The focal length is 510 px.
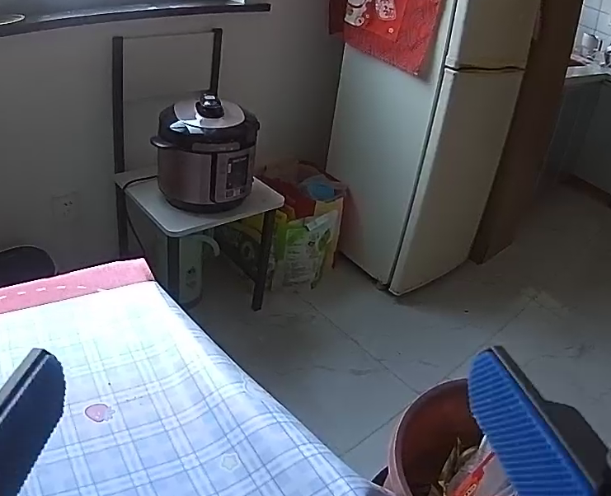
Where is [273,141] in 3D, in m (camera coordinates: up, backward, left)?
(0.398, -1.872, 0.118)

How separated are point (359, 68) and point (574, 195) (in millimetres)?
1980

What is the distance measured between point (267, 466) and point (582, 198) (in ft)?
9.993

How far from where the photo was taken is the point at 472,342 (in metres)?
1.704

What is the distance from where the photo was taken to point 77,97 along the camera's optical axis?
129.1cm

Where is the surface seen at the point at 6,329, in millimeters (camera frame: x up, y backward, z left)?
(-104, -530, 356)

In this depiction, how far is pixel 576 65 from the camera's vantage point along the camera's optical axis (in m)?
2.564

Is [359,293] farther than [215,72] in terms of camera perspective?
Yes

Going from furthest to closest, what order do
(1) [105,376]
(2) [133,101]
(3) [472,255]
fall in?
(3) [472,255]
(2) [133,101]
(1) [105,376]

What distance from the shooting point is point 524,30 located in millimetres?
1494

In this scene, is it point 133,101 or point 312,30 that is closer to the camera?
point 133,101

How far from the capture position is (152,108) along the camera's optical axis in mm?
1474

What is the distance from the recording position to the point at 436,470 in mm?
650

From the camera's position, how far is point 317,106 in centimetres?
191.4

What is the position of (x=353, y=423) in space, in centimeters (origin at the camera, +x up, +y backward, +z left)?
(-49.2, -137.0, -13.8)

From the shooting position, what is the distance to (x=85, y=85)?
4.215ft

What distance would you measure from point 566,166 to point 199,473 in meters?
3.168

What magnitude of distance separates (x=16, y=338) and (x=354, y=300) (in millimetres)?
1393

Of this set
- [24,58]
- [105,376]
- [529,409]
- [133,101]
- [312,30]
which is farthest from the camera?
[312,30]

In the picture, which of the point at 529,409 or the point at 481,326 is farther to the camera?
the point at 481,326

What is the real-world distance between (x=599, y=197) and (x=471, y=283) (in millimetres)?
1606

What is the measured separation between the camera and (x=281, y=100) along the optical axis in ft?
5.874

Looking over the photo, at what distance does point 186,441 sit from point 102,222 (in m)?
1.261
